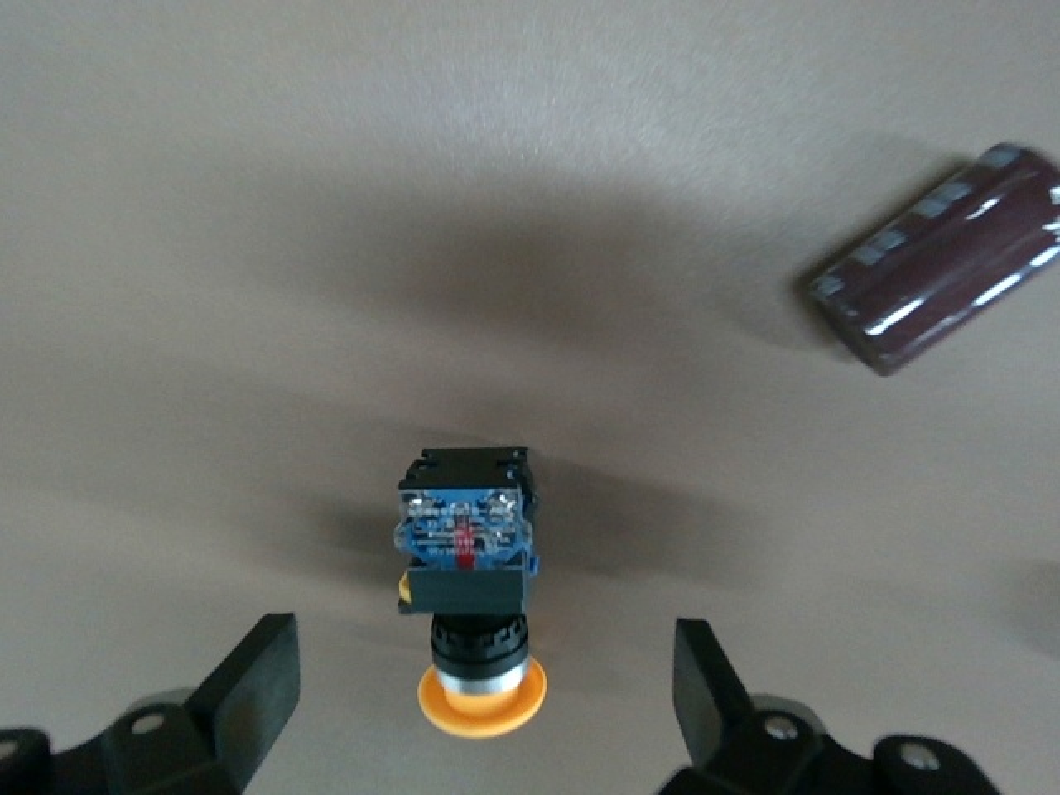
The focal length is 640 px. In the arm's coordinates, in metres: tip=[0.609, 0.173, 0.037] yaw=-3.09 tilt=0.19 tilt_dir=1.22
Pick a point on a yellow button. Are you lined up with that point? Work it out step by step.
Yellow button: pixel (467, 582)
Spot straight below the gripper: (498, 602)
Error right in the image ≈ -0.009 m
Error up in the image ≈ 0.006 m
Image right, in the arm's axes = (cos(yaw), sin(yaw)) = (cos(-3.09), sin(-3.09)) = (-0.999, -0.052)
Image up, in the arm's axes = (-sin(yaw), cos(yaw)) = (0.052, -0.999)
Move = error right * image right + error up * image up = -0.009 * (-0.999, -0.052) + 0.006 * (0.052, -0.999) = (0.009, -0.006) m
Goal = tip + move = (0.609, 0.173) + (0.009, -0.006) = (0.618, 0.167) m
Distance to move = sqrt(0.009^2 + (-0.006)^2) = 0.011 m
Lined up (within 0.02 m)? 0.011 < 0.02, so yes
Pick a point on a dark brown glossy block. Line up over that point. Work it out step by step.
Dark brown glossy block: pixel (941, 255)
Spot straight below the gripper: (498, 602)
Error right in the image ≈ 0.104 m
Error up in the image ≈ 0.093 m
Image right, in the arm's axes = (cos(yaw), sin(yaw)) = (cos(-3.09), sin(-3.09)) = (-0.999, -0.052)
Image up, in the arm's axes = (-sin(yaw), cos(yaw)) = (0.052, -0.999)
Move = error right * image right + error up * image up = 0.104 * (-0.999, -0.052) + 0.093 * (0.052, -0.999) = (-0.099, -0.098) m
Goal = tip + move = (0.609, 0.173) + (-0.099, -0.098) = (0.510, 0.075) m
Distance to move = sqrt((-0.099)^2 + (-0.098)^2) = 0.139 m
Already lined up (within 0.02 m)? 0.139 >= 0.02, so no
